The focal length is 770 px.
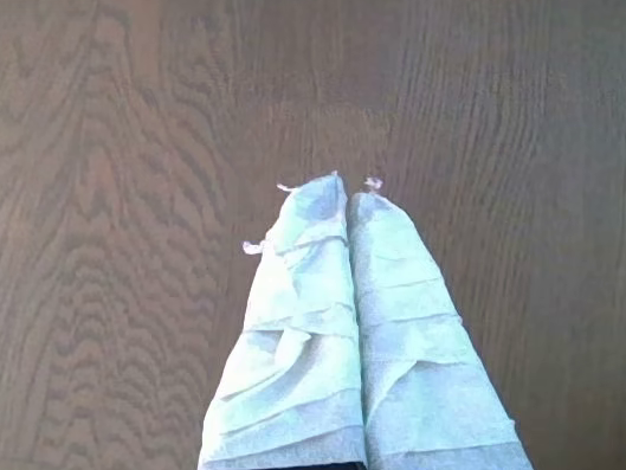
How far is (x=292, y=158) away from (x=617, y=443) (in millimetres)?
373

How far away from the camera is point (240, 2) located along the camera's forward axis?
2.261 ft

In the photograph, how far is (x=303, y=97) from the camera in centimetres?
68.6

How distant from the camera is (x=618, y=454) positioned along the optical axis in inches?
26.54

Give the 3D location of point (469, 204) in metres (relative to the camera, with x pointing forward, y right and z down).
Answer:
(0.685, 0.136, -0.027)

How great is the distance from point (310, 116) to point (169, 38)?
0.14 metres

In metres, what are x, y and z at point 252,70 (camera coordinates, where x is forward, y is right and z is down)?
(0.685, -0.055, -0.147)

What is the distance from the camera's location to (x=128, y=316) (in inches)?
26.02

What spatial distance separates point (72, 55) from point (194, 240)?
20.0 cm

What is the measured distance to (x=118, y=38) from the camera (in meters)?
0.68

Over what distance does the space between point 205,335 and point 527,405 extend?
0.28 m

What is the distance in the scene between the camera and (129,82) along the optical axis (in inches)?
26.73

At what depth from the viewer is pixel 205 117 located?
0.68 metres

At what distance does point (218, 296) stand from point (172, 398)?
96 mm

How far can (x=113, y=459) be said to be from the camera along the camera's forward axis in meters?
0.65

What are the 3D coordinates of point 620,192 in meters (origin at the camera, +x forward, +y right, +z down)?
(0.691, 0.268, -0.037)

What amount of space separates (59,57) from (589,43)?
473 millimetres

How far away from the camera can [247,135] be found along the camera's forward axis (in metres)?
0.68
